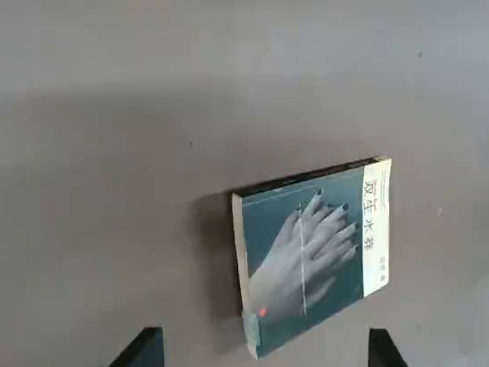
the book at (312, 229) distance along gripper axis:
195 mm
TCP correction for the book at (312, 229):
30 mm to the right, 18 mm up
